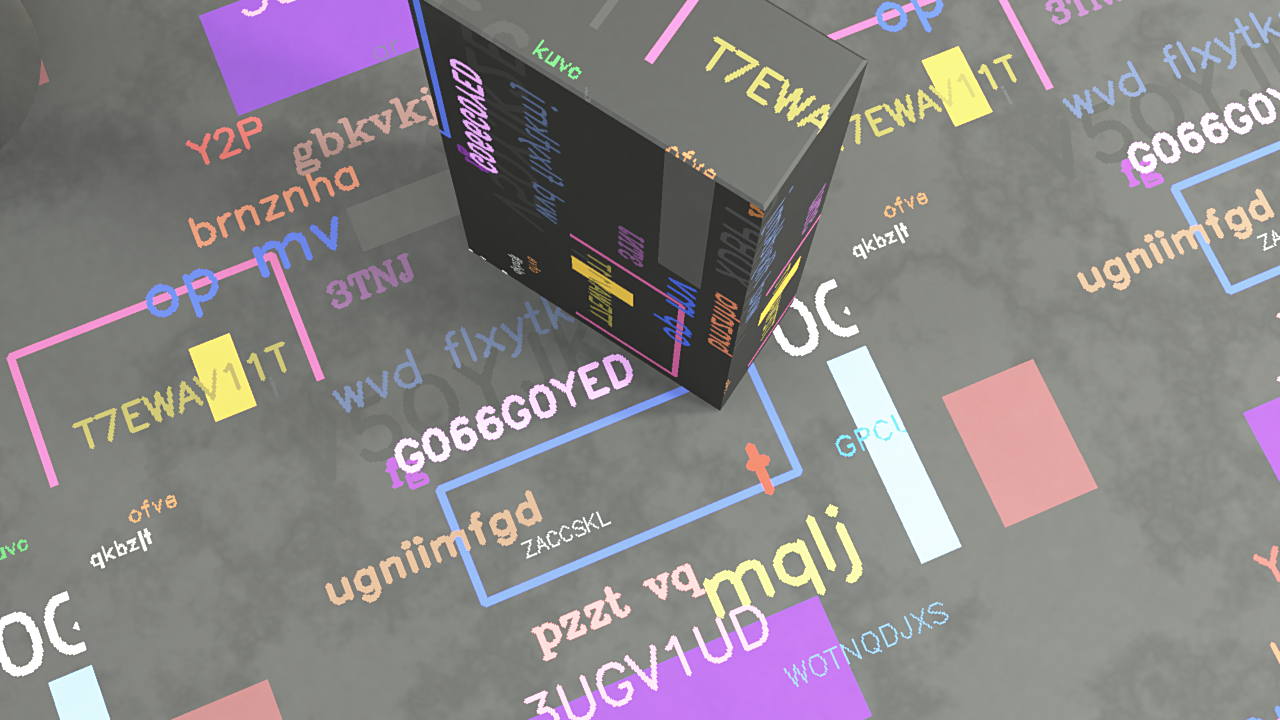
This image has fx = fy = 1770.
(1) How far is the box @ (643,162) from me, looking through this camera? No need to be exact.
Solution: About 38 centimeters
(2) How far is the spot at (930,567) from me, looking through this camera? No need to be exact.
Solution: About 51 centimeters
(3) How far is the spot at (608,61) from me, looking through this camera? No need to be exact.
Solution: About 37 centimeters
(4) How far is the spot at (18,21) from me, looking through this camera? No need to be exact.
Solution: About 53 centimeters
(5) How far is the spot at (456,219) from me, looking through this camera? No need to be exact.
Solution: About 54 centimeters
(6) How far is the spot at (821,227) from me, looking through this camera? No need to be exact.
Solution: About 54 centimeters
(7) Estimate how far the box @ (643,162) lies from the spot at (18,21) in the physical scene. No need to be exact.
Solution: About 25 centimeters
